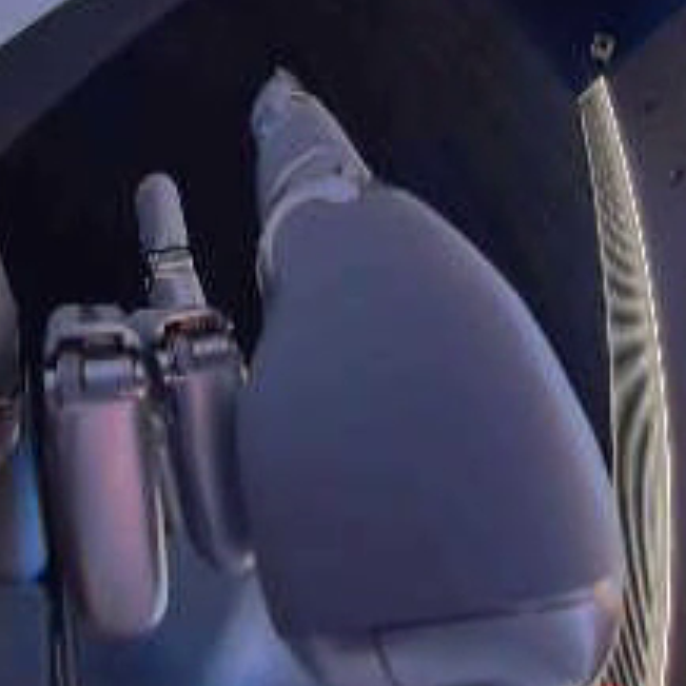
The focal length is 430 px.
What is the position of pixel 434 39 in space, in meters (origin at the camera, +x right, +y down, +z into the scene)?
(0.392, -0.946, 1.508)

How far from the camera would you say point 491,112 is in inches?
63.60

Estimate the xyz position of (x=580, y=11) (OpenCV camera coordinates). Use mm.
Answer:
(1712, -1735, 2361)

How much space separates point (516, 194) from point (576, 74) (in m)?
1.802

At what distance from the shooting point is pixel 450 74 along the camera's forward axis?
58.91 inches

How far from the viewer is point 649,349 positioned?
4.849 feet

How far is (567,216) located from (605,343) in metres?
0.485

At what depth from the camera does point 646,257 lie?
5.464ft

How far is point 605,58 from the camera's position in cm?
246.2

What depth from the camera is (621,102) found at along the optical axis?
7.330 feet

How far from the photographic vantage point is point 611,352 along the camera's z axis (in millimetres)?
1604

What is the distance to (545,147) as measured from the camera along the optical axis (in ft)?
6.163

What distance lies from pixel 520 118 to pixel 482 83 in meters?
0.269

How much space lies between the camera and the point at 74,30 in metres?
0.223

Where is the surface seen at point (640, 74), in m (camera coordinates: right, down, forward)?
(1.967, -1.274, 2.185)
